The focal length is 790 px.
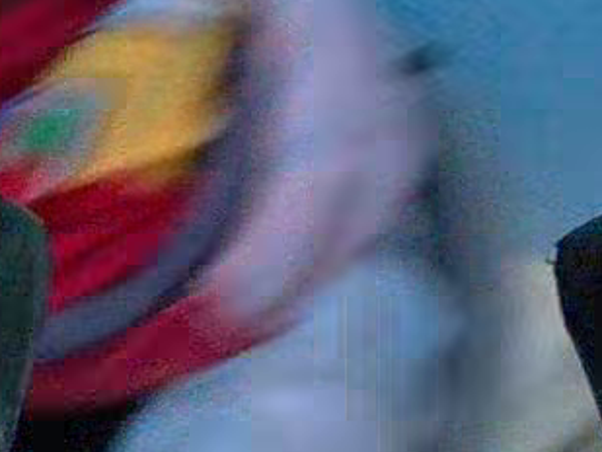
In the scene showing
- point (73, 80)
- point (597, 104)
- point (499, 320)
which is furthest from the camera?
point (597, 104)

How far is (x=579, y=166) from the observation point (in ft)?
1.14

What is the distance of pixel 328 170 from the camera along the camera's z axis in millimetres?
243

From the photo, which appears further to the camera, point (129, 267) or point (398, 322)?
point (398, 322)

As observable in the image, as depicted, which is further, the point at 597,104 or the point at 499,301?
the point at 597,104

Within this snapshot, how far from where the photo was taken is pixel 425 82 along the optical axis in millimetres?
289

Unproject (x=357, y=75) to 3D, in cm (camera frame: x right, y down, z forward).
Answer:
(1.8, -4.9, 25.3)

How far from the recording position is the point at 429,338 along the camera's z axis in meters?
0.25

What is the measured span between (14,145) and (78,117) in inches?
0.71

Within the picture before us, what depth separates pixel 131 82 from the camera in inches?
8.25

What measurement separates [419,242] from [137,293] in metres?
0.11

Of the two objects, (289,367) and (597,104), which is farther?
(597,104)

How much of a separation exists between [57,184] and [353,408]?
0.10 metres

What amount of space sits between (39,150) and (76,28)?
0.152 ft

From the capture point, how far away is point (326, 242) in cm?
24.6

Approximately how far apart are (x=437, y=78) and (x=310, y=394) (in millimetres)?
136

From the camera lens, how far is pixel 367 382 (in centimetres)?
22.9

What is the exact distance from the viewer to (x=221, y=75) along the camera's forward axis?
222mm

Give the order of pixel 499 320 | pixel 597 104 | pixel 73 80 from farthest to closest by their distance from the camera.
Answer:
pixel 597 104 > pixel 499 320 > pixel 73 80

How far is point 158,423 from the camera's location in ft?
0.72

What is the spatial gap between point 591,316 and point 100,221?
140 millimetres

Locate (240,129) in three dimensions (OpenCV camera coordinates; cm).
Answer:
(-1.7, -2.7, 22.1)

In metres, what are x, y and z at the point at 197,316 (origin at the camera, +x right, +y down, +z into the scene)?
(-0.029, 0.025, 0.216)
